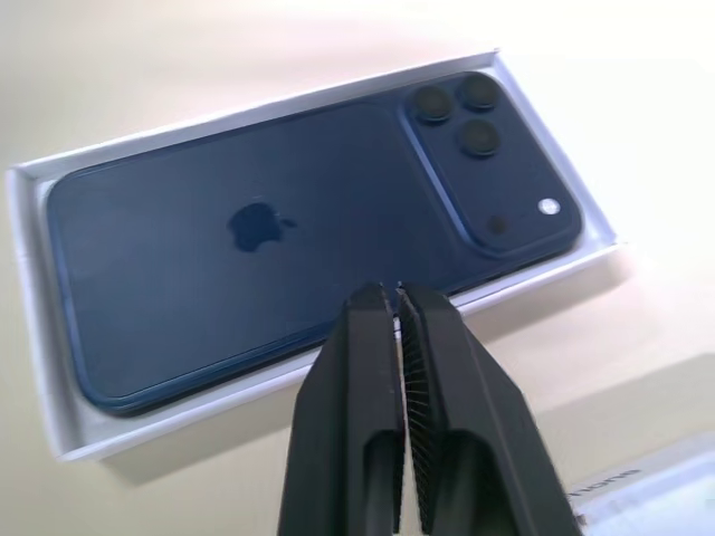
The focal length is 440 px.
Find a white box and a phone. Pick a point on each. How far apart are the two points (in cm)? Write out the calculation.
White box: pixel (80, 432), depth ≈ 11.9 cm
Phone: pixel (212, 254), depth ≈ 13.0 cm
Offset across the image ≈ 5.9 cm
Depth offset = 13.0 - 11.9 = 1.1 cm
Distance = √(offset across the image² + depth offset²) = √(5.9² + 1.1²) = 6.0 cm
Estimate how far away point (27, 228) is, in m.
0.132
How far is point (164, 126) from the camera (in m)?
0.166
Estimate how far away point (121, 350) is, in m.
0.120
